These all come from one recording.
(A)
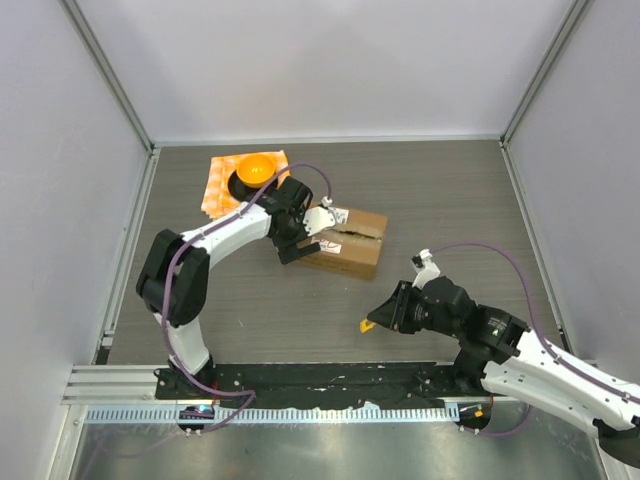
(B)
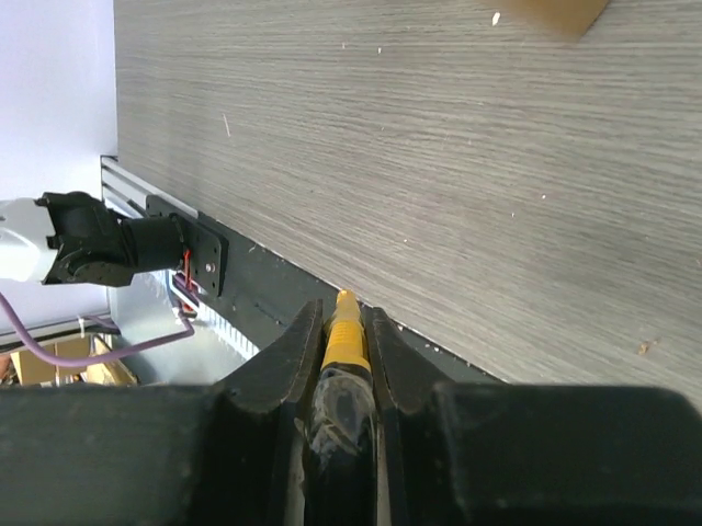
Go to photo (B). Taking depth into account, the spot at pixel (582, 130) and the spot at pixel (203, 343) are 18.2 in apart.
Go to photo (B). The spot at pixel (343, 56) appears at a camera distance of 11.8 in.
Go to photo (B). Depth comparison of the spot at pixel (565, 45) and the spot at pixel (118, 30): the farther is the spot at pixel (118, 30).
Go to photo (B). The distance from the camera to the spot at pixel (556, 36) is 8.0 in.
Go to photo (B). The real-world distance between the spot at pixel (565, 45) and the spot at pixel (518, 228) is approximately 3.5 in.
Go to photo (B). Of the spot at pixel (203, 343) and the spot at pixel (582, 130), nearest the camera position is the spot at pixel (582, 130).
